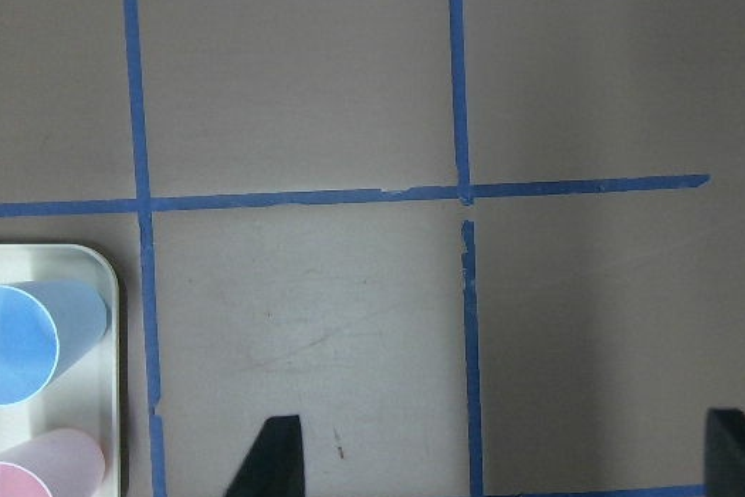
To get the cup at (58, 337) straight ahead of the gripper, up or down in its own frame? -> down
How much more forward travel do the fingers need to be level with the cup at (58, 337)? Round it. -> roughly 26 cm
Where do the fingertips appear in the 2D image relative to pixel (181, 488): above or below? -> above
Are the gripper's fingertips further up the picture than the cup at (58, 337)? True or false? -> false
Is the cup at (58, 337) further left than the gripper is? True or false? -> true
